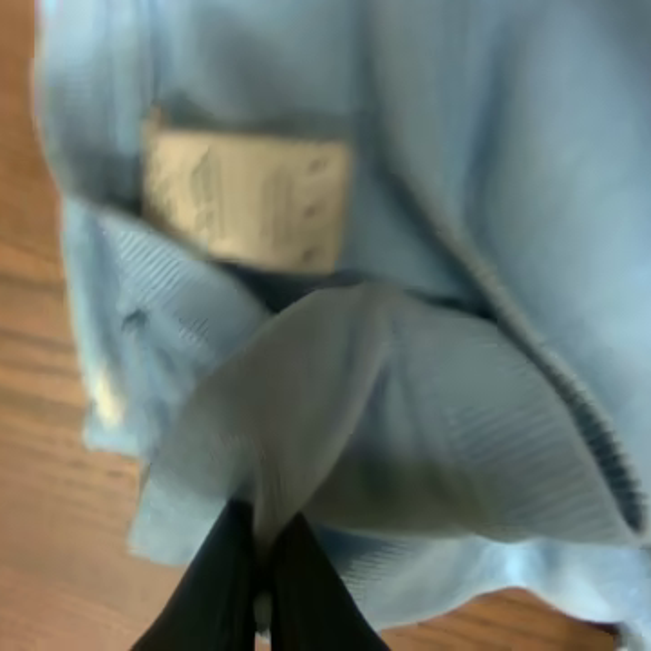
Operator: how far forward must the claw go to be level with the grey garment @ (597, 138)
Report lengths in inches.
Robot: 2
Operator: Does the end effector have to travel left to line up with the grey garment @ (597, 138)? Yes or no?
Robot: No
